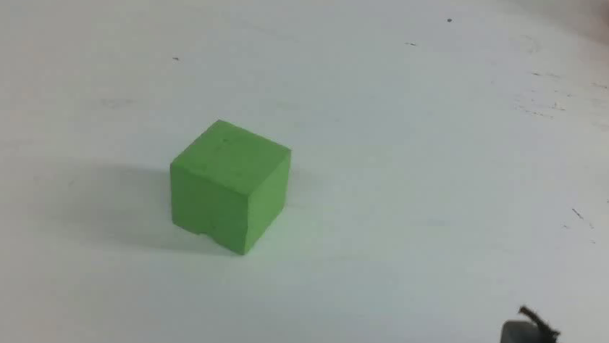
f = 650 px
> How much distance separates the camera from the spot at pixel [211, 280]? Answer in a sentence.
The depth is 26 cm.
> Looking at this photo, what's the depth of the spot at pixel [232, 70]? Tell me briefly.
Roughly 37 cm from the viewpoint.
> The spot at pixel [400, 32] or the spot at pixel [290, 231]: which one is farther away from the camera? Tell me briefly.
Farther: the spot at pixel [400, 32]
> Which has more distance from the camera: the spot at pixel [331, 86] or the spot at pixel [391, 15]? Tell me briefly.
The spot at pixel [391, 15], by depth.
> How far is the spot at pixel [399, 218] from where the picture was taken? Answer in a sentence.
The spot at pixel [399, 218] sits about 30 cm away.
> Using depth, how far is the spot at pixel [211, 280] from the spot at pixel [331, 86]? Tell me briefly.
About 15 cm.
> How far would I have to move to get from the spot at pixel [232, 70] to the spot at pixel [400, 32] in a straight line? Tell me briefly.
About 12 cm, straight-line.
